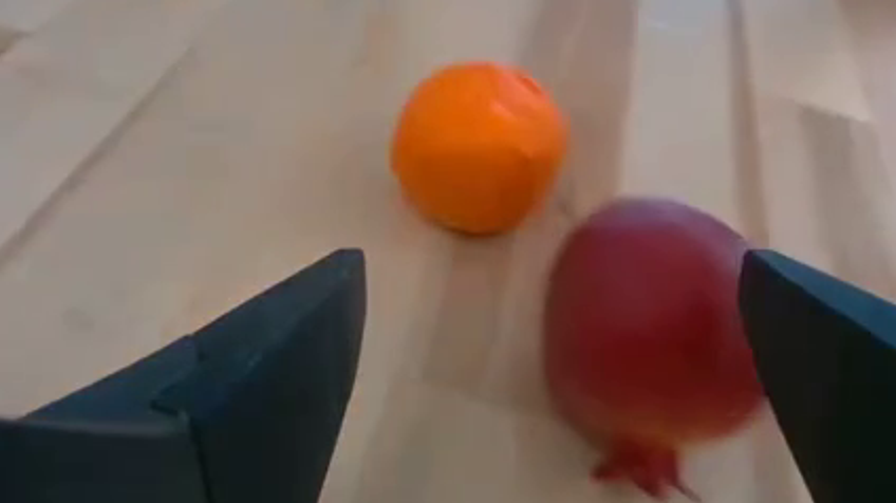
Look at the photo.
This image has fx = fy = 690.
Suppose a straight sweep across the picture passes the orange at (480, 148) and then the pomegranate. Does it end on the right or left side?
right
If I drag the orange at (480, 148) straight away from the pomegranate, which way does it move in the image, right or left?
left
